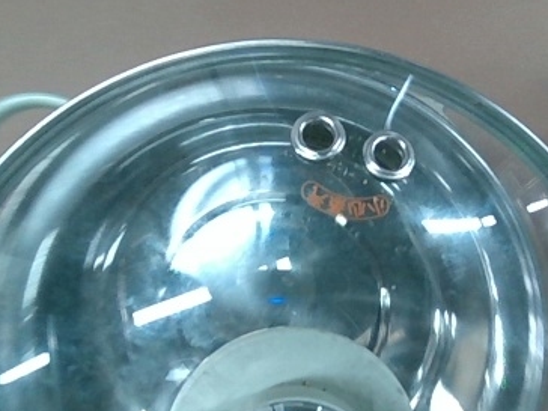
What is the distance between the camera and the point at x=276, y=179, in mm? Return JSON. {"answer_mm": 202}
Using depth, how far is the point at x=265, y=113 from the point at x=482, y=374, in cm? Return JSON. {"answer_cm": 11.8}
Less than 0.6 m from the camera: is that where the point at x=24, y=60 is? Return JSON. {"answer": true}
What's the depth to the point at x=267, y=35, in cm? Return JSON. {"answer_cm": 37.9}
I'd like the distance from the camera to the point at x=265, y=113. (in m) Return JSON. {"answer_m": 0.192}
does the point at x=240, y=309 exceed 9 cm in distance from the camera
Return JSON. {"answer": true}
